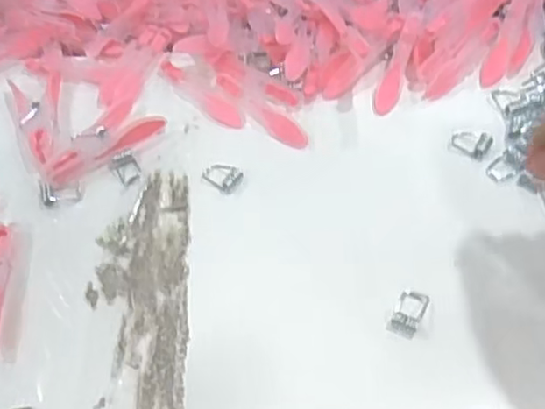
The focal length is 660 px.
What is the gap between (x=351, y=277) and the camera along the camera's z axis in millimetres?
348

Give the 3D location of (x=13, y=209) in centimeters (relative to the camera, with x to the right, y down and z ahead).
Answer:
(-15.1, 0.3, 37.8)

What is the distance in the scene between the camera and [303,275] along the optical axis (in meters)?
0.350

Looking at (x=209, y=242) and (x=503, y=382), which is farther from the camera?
(x=209, y=242)

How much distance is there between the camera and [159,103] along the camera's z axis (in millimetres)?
430

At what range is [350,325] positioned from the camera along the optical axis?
1.081 feet

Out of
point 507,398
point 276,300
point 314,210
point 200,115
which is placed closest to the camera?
point 507,398

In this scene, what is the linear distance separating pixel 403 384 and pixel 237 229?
0.407ft

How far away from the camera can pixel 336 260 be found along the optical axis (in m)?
0.356

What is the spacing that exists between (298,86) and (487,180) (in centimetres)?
13.2

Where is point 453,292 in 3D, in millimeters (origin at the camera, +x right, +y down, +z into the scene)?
(93, 46, 341)

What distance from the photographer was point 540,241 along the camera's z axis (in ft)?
1.177

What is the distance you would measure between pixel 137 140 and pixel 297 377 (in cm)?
18.4

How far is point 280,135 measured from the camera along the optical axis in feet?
1.351

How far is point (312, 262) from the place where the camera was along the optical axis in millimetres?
356

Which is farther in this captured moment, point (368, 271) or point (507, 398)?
point (368, 271)

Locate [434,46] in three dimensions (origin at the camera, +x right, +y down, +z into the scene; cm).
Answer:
(10.4, -10.2, 43.7)

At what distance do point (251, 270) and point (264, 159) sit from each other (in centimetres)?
7.8

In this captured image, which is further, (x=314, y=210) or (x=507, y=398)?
(x=314, y=210)

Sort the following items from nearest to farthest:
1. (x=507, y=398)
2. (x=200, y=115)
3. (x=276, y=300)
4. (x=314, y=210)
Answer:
(x=507, y=398) < (x=276, y=300) < (x=314, y=210) < (x=200, y=115)

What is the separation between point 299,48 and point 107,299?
0.210 metres

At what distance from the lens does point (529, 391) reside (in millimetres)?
308

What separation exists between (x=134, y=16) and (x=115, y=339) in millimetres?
256
